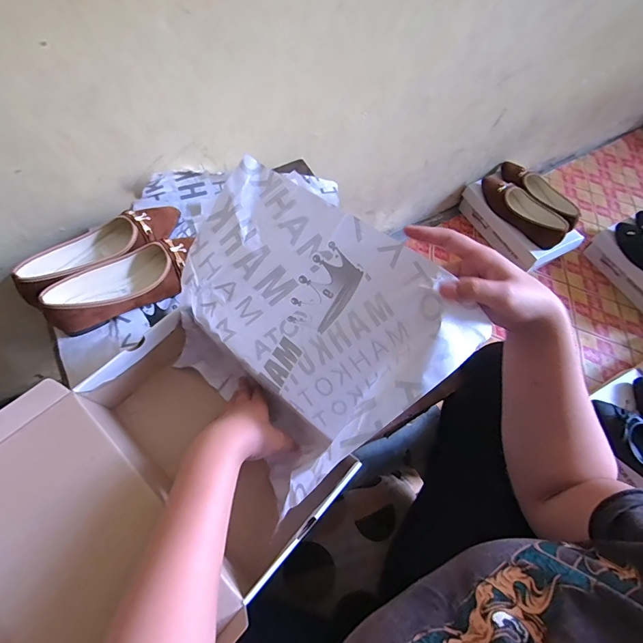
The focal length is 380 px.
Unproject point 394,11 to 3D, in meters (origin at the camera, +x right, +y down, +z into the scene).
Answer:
(0.110, -0.467, 0.577)

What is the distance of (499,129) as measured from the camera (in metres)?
0.96

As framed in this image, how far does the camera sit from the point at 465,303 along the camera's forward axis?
33.9cm

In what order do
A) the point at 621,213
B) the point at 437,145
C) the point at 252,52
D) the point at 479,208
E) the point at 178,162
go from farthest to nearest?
the point at 621,213, the point at 479,208, the point at 437,145, the point at 178,162, the point at 252,52

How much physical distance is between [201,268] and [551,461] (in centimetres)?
41.8

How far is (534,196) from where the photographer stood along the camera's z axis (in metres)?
1.02

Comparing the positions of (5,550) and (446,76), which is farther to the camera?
(446,76)

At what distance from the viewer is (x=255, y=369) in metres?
0.43

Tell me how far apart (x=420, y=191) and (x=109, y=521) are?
0.93m

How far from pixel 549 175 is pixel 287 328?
48.06 inches

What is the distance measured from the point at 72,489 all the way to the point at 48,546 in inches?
1.89

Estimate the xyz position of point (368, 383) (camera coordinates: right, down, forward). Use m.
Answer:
(0.047, 0.063, 0.387)

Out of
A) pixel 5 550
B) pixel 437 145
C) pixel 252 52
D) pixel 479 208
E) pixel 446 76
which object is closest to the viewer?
pixel 5 550

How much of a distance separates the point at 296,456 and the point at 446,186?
0.89 meters

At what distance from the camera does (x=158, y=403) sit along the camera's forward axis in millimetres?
506

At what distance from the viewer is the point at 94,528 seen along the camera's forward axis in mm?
359

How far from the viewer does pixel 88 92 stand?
47.2 centimetres

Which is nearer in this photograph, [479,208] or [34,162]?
[34,162]

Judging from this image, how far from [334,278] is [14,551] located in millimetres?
385

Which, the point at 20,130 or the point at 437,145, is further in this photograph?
the point at 437,145

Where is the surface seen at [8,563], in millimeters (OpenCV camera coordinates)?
(-277, 214, 338)

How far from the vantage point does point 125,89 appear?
1.612ft

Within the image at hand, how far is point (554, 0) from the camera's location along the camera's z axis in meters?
0.69
